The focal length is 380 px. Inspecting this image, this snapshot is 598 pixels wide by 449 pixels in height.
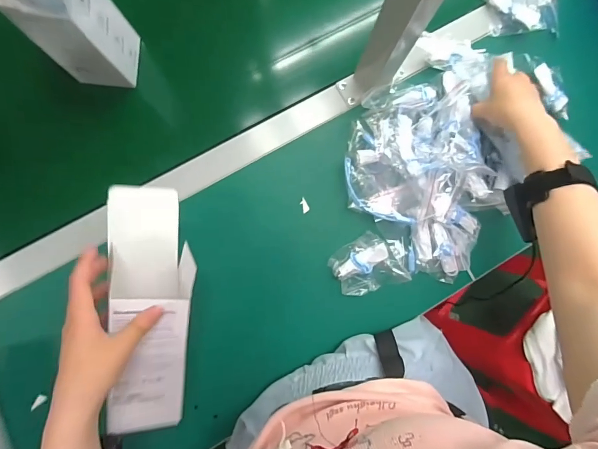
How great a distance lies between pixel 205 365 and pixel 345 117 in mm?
377

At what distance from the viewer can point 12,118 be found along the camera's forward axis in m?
0.667

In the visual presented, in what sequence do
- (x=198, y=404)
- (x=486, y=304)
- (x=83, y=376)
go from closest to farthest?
(x=83, y=376) → (x=198, y=404) → (x=486, y=304)

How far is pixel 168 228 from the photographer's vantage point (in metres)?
0.423

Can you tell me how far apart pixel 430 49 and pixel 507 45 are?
153 millimetres

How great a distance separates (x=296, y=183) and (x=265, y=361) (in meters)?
0.242

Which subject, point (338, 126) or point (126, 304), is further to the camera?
point (338, 126)

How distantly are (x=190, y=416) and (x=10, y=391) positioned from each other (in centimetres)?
22.1

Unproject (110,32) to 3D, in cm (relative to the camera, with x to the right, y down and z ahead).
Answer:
(-21.6, -22.1, 44.0)

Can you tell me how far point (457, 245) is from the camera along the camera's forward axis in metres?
0.500

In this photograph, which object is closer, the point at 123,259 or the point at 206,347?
the point at 123,259

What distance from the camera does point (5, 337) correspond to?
1.599ft

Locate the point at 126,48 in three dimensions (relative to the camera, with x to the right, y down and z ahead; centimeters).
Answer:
(-21.6, -22.2, 48.3)

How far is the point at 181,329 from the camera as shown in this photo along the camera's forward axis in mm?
386

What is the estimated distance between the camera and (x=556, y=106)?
523 mm

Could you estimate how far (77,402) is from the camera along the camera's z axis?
329 millimetres

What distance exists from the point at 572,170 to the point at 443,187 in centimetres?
15.1

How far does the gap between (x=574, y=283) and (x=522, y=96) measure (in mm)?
230

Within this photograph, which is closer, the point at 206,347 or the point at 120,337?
the point at 120,337

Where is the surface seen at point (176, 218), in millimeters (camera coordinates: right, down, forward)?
(-134, -7, 422)

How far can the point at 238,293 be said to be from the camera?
20.30 inches

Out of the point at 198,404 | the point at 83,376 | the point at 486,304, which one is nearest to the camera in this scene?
the point at 83,376

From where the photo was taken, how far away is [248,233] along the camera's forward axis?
523mm
